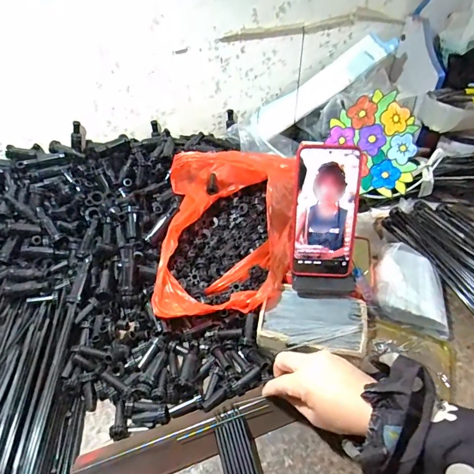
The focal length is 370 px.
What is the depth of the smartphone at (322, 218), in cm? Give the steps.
Edges: (329, 144), (323, 277)
Real size across the line of sight ~ 16.3 cm
Apparent size = sqrt((329 - 323)**2 + (277 - 144)**2) = 133 px
Depth = focal length * real size / apparent size = 370 * 16.3 / 133 = 45.3 cm
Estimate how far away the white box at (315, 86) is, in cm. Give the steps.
Edges: (256, 132), (395, 38)
Real size across the line of sight ~ 33.0 cm
Apparent size = sqrt((395 - 256)**2 + (132 - 38)**2) = 168 px
Depth = focal length * real size / apparent size = 370 * 33.0 / 168 = 72.7 cm
